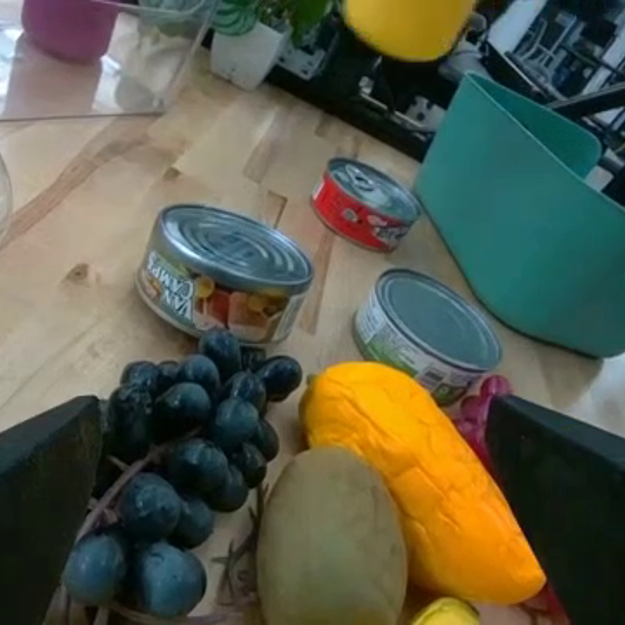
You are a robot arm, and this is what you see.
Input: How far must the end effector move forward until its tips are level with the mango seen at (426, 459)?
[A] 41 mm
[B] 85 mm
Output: B
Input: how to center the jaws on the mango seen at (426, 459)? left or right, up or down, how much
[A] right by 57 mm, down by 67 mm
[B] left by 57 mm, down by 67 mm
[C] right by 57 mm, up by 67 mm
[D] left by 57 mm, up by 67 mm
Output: A
